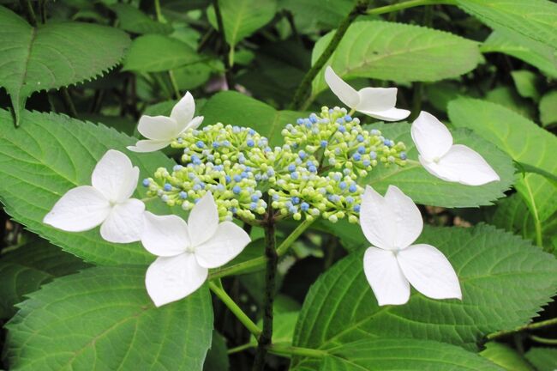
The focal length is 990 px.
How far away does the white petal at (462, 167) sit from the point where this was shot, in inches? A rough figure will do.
11 in.
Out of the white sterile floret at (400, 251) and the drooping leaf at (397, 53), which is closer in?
The white sterile floret.
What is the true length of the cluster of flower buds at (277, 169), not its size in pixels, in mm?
74 mm.
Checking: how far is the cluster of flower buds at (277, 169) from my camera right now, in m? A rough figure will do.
0.28 m.
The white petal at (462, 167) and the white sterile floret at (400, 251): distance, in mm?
39 mm.
